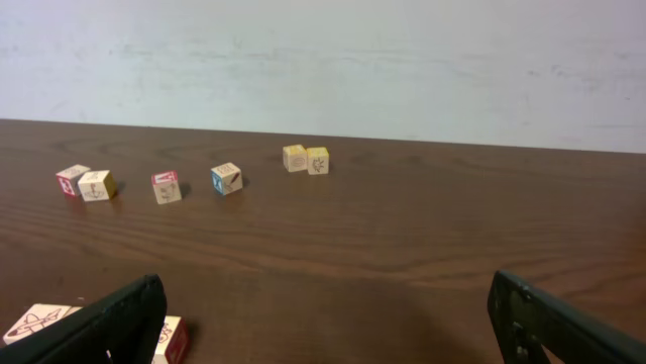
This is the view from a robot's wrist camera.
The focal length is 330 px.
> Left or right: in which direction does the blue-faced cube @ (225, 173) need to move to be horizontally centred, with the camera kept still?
right
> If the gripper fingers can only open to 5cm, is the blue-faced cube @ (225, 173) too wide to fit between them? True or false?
false
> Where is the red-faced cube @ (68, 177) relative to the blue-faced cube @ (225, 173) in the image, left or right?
left
